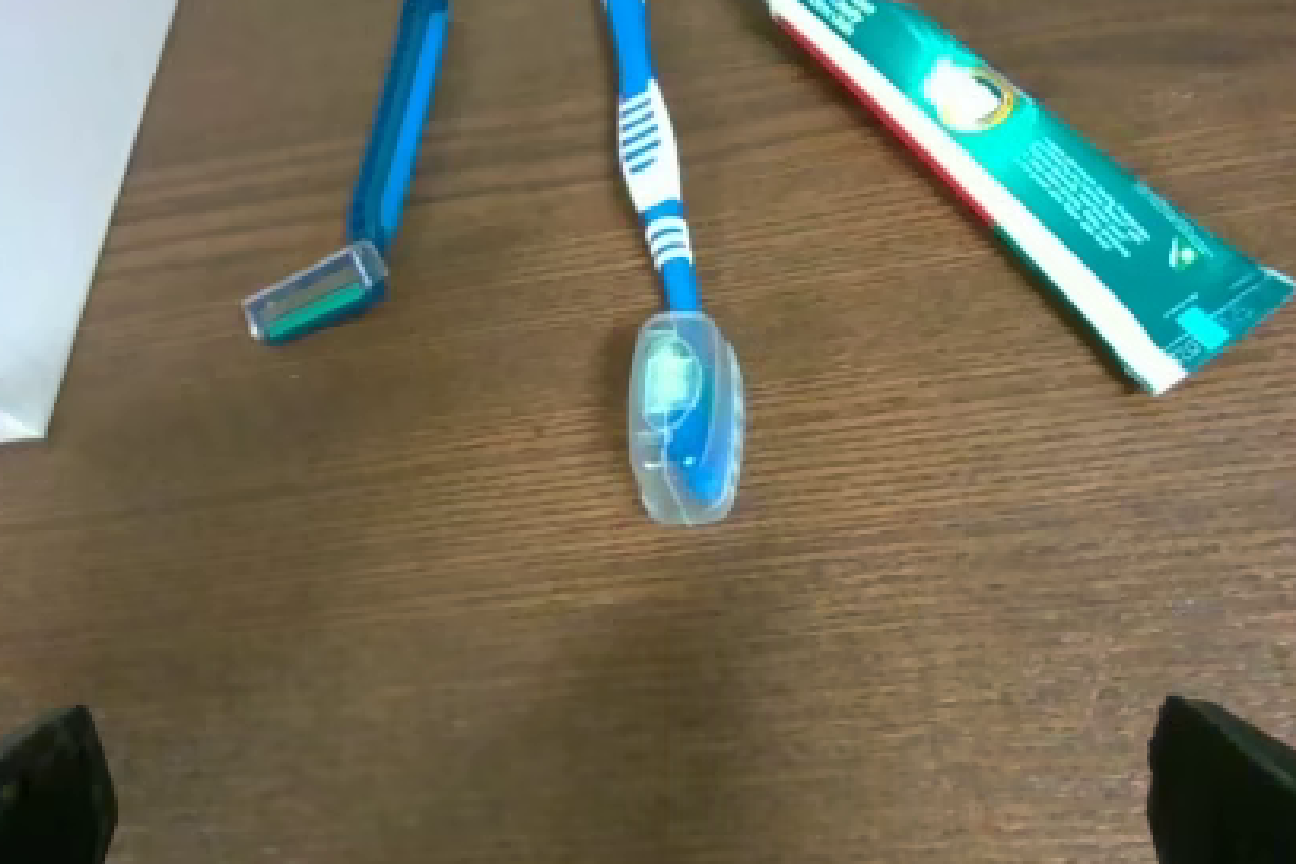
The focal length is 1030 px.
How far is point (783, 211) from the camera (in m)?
0.23
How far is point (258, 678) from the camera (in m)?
0.20
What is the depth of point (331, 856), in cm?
18.1
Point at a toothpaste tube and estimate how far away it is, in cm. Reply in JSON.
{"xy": [1167, 293], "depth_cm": 19.1}
